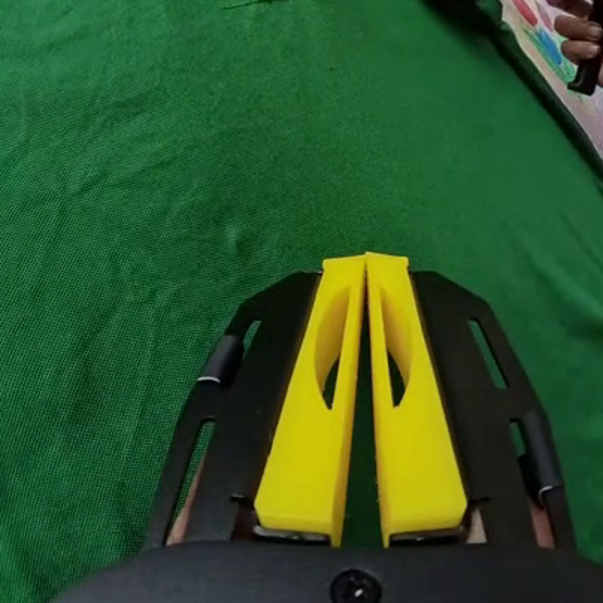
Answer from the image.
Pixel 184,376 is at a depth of 15 cm.
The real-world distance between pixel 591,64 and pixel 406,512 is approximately 37 cm.
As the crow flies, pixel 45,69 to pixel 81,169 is 5 cm.
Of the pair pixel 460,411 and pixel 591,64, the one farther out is pixel 591,64.
